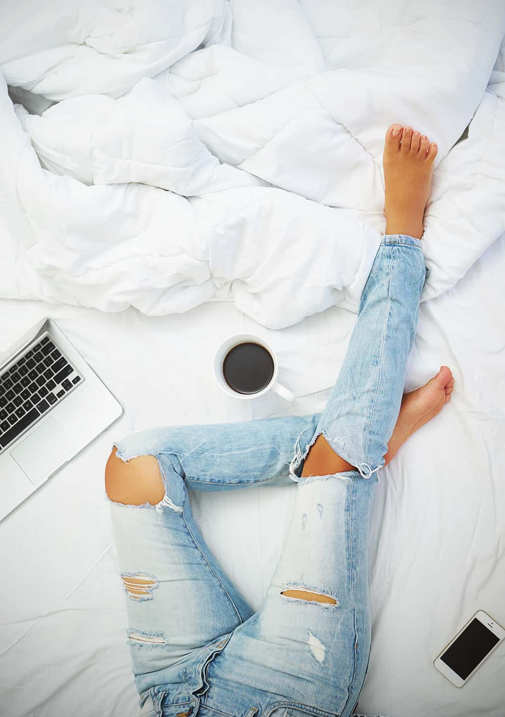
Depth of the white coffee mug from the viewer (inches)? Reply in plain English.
From the lens, the white coffee mug is about 34 inches away.
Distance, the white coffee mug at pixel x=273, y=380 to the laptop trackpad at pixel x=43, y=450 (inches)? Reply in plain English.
The distance from the white coffee mug at pixel x=273, y=380 to the laptop trackpad at pixel x=43, y=450 is 16 inches.
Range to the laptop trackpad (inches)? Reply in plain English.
In this image, the depth of the laptop trackpad is roughly 37 inches.
